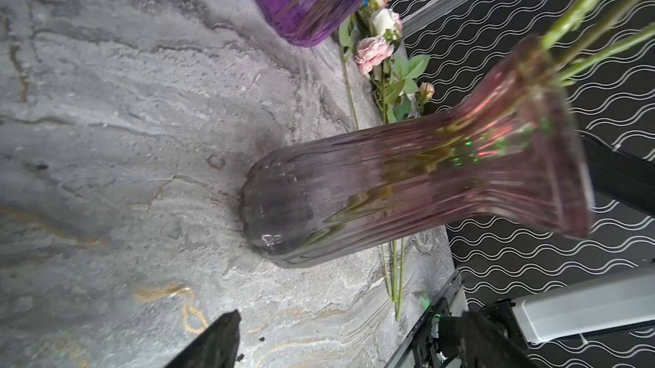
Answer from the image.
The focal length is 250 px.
Moving straight along its axis, the tool tip reaches the level of the purple vase at pixel (346, 192) after 77 millimetres.
In this camera frame, the fingers aim at the purple vase at pixel (346, 192) once they move up.
Measured left/right from the fingertips, the purple vase at pixel (346, 192) sits 4 millimetres left.
